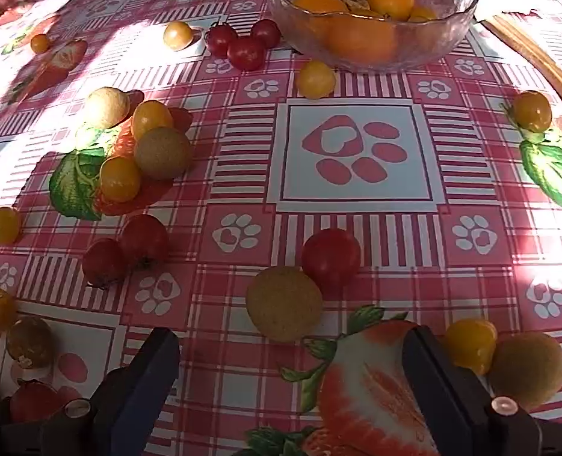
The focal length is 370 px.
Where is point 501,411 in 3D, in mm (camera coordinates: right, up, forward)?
(49, -40, 64)

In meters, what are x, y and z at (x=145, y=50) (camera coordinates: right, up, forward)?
(-0.102, 0.134, 0.243)

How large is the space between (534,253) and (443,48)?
0.112 metres

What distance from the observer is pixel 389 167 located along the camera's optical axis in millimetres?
158

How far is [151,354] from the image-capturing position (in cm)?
9.2

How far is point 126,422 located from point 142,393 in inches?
0.43

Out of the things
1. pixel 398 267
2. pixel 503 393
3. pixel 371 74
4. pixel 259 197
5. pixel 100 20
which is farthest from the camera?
pixel 100 20

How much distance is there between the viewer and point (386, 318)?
0.404ft

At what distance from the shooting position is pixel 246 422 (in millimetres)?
110

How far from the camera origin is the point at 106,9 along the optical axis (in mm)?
311

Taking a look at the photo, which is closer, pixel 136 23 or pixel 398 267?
pixel 398 267

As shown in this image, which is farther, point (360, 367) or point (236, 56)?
point (236, 56)

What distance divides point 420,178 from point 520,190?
49mm

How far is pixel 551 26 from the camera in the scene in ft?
0.713

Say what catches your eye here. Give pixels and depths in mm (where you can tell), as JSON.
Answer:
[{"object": "red tomato", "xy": [330, 258], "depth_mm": 121}, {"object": "yellow tomato", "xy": [472, 343], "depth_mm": 99}, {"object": "glass bowl", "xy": [449, 8]}, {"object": "tan fruit", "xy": [528, 369], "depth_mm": 89}]

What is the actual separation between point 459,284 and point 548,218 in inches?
2.33

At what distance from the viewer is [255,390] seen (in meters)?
0.116

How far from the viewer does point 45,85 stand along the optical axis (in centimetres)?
24.7
